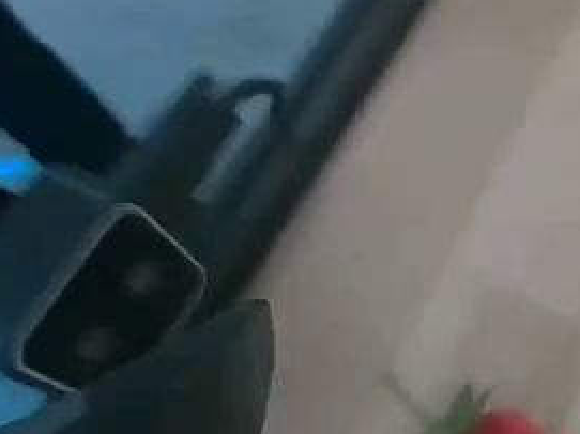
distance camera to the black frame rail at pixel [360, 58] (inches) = 9.3
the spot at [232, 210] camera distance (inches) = 8.6
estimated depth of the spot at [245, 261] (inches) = 8.3
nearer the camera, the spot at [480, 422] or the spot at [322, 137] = spot at [480, 422]
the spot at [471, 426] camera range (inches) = 6.5
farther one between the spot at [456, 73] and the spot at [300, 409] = spot at [456, 73]
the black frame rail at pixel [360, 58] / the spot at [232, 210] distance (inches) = 2.7
